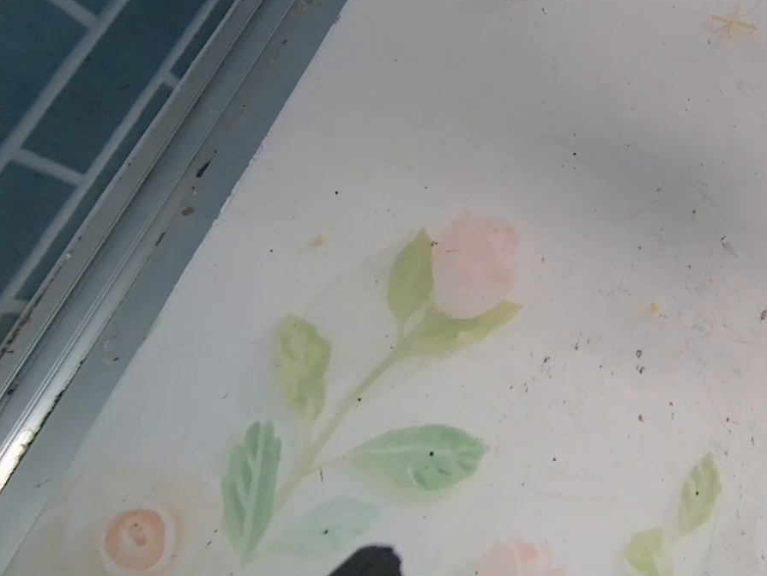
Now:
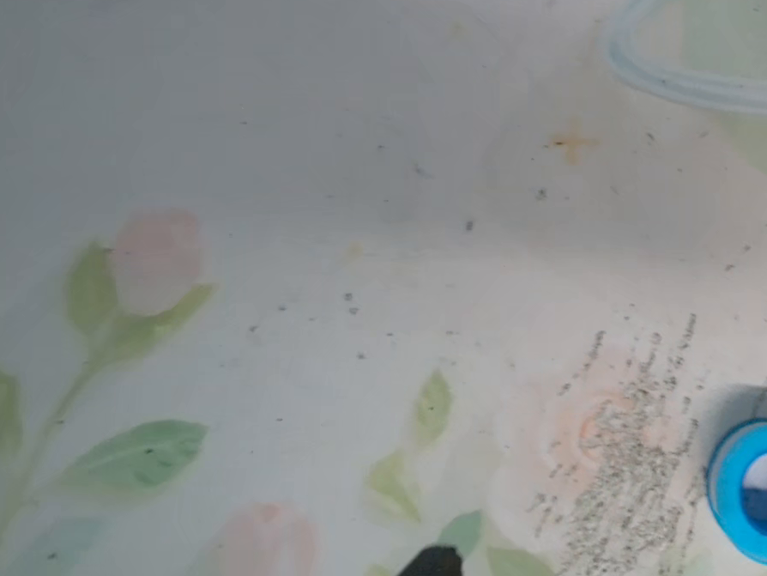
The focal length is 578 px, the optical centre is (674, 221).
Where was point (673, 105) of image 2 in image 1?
out of view
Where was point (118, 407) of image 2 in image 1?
[413, 400]
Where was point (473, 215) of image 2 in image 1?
out of view
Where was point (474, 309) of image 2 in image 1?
[756, 402]
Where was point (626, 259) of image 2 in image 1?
out of view
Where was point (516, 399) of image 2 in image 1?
out of view
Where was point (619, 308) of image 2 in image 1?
out of view
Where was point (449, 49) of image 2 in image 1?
out of view
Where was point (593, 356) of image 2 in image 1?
out of view
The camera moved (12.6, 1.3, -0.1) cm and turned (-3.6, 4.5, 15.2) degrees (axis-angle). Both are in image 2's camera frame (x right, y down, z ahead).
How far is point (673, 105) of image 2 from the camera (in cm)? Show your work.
In image 1: out of view, so can't triangulate
Depth by eye ~ 30.2 cm
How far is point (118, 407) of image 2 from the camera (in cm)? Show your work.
In image 1: (413, 400)
Lens distortion: small, but non-square pixels can throw off triangulation
Depth by eye ~ 24.6 cm
